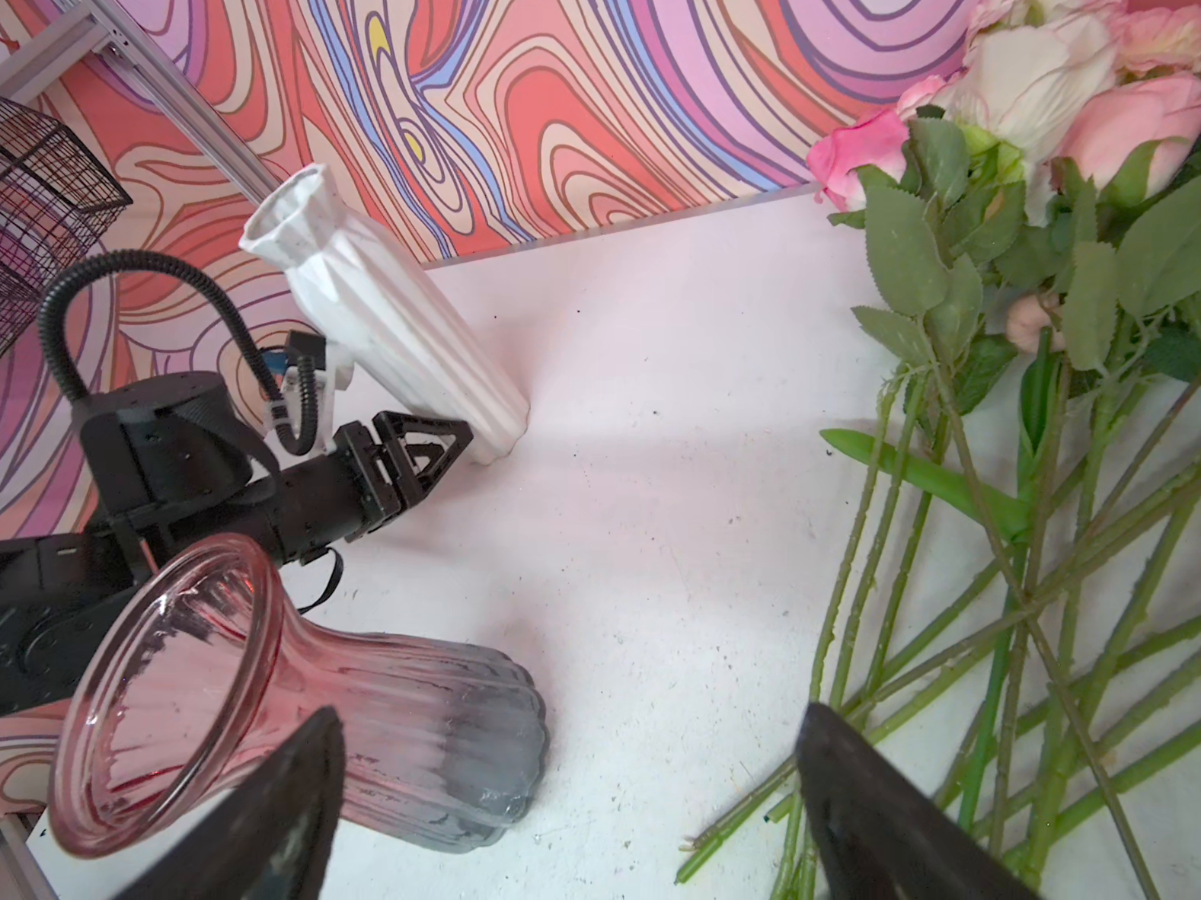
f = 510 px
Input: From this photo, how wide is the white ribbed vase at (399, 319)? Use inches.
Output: I'd say 3.0 in.
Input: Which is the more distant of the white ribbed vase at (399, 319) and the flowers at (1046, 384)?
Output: Farther: the white ribbed vase
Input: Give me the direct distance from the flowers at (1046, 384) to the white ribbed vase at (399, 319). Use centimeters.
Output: Just about 38.1 cm.
